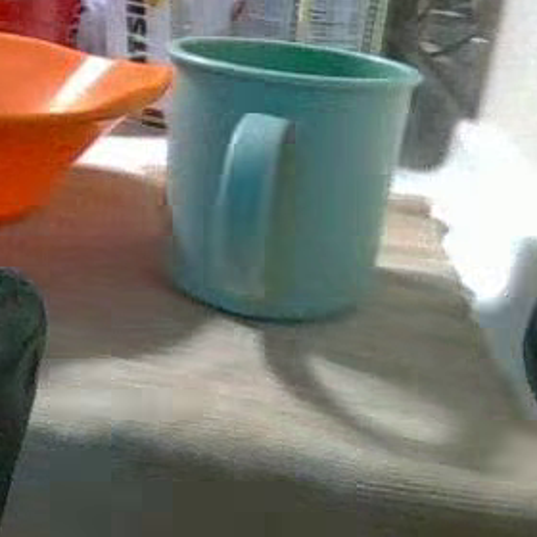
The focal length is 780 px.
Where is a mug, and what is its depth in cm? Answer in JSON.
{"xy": [282, 173], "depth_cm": 21.5}
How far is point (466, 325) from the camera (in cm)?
25.6
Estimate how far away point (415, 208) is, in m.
0.38
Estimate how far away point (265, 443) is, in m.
0.18
